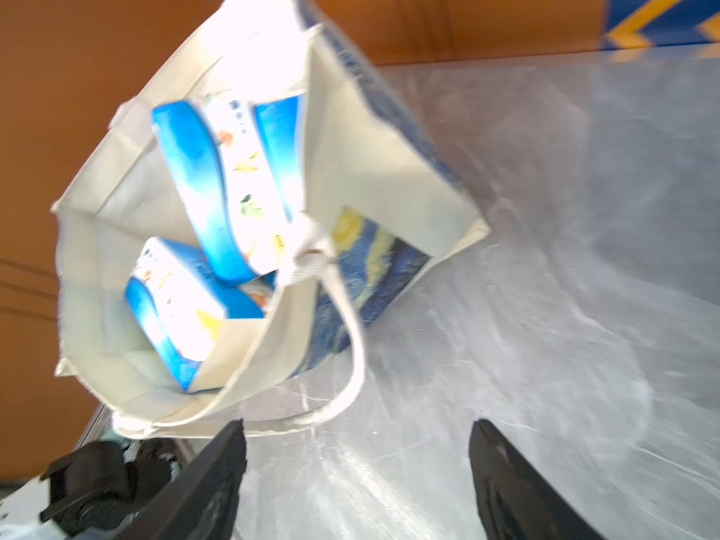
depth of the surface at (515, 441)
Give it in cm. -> roughly 28.8 cm
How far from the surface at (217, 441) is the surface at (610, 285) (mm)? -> roughly 350 mm
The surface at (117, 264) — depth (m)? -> roughly 0.295 m
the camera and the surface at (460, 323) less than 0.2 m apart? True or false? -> false
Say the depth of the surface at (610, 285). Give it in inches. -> roughly 11.5 in
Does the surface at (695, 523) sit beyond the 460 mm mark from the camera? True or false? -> false
